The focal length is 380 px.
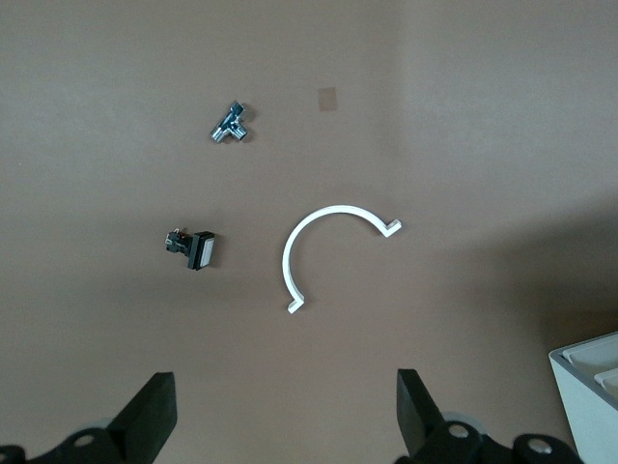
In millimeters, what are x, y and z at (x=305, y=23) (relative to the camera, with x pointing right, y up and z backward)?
(-8, 273, -478)

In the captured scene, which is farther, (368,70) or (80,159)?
(80,159)

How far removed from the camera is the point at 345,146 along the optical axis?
50.5 cm

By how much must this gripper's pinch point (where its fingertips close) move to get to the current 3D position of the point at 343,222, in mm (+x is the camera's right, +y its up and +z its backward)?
(54, 81, -360)

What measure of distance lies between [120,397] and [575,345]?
0.697 metres

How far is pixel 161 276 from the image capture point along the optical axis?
0.548 m

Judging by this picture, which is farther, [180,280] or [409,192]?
[180,280]

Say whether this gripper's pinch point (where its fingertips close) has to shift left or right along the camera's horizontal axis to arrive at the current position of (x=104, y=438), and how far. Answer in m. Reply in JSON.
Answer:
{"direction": "left", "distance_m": 0.048}

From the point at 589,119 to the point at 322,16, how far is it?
1.231 feet

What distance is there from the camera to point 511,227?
1.701 ft

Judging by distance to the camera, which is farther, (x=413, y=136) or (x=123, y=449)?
(x=413, y=136)

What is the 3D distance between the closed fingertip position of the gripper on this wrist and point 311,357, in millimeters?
417

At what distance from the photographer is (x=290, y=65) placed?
1.601ft

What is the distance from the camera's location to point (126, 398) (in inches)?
23.07

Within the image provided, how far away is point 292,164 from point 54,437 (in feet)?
1.914

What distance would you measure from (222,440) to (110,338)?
0.238m

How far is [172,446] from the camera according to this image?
599 millimetres

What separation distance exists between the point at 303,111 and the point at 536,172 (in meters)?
0.325

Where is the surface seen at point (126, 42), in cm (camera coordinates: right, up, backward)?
(-24.5, 25.6, -48.9)

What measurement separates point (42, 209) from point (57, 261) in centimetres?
7.8

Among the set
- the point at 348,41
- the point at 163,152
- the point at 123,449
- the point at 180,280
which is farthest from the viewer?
the point at 180,280

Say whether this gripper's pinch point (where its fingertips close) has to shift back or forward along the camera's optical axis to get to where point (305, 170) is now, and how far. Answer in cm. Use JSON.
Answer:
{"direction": "forward", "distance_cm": 34.8}

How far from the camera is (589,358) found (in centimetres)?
52.6

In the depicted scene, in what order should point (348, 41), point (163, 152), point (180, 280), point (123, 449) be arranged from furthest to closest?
1. point (180, 280)
2. point (163, 152)
3. point (348, 41)
4. point (123, 449)

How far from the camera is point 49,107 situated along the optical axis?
1.665 ft

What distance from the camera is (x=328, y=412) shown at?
579 millimetres

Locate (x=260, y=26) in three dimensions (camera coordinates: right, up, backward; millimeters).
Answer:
(-67, 271, -480)
